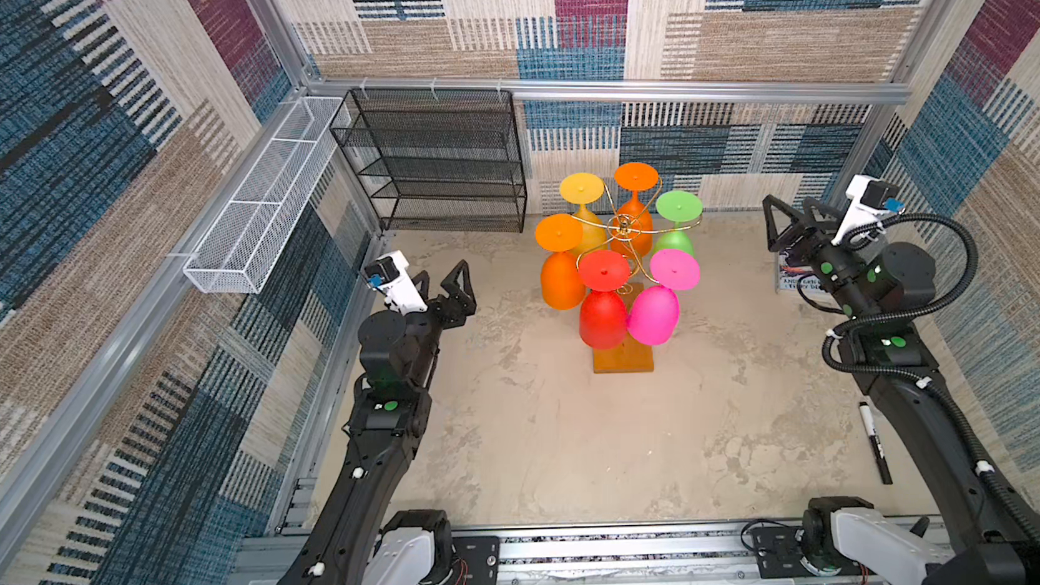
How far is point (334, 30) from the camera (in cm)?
88.4
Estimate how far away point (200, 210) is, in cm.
70.1
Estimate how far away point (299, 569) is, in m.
0.421
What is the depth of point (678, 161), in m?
1.157
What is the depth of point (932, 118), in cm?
90.0
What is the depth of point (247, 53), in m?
0.809
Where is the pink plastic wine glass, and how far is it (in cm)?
(653, 321), 78.4 cm
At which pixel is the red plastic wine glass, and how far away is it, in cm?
(603, 318), 75.8 cm
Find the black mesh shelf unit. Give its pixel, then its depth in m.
(424, 160), 1.126 m
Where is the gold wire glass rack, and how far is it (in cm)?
(625, 358), 96.1 cm
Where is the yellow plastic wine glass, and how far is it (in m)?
(582, 188), 0.806 m
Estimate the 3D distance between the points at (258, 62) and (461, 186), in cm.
47.0
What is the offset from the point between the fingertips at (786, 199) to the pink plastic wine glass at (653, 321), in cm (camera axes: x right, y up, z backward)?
-18.6, -19.1, -8.3
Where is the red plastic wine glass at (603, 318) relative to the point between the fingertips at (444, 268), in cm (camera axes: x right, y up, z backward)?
25.4, -8.1, 0.2
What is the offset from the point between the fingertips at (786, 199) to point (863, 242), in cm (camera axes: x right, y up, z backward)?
6.0, -6.8, 9.1
